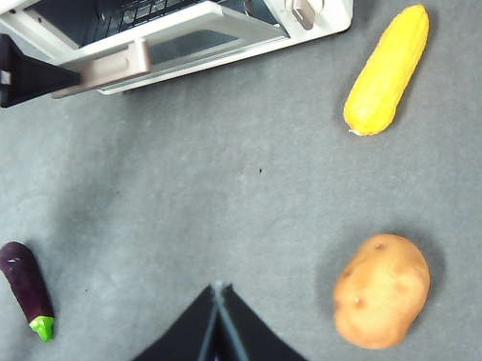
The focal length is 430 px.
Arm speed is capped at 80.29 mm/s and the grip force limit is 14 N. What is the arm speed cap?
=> 80.29 mm/s
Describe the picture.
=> A toy-like corn cob, a potato and an eggplant lie spread out on a grey surface, with a white open-fronted object at the top and dark gripper parts at the edges.
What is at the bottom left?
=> A purple eggplant
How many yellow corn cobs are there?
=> One
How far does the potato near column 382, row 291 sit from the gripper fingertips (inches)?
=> Approx. 8.9 in
